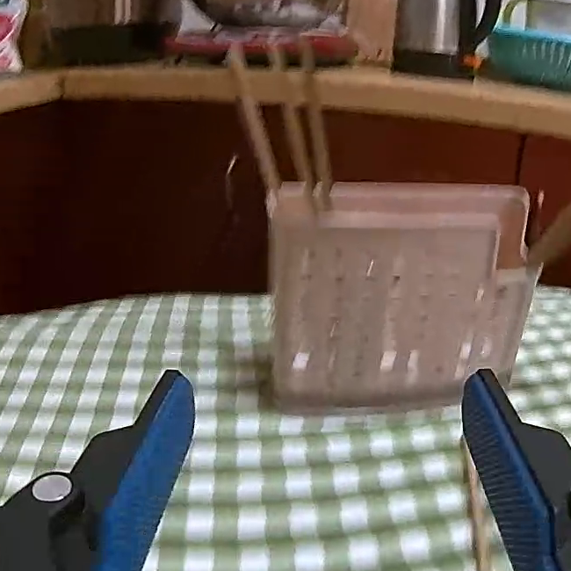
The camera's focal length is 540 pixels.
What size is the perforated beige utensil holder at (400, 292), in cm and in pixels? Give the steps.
Real size ≈ 15.5 cm
Opposite edges: (402, 185), (404, 406)
Apparent size = √((404 - 402)² + (406 - 185)²) = 221 px
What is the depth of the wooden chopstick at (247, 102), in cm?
35.5
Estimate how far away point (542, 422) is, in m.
0.36
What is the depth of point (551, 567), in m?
0.06
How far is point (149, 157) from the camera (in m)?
0.81
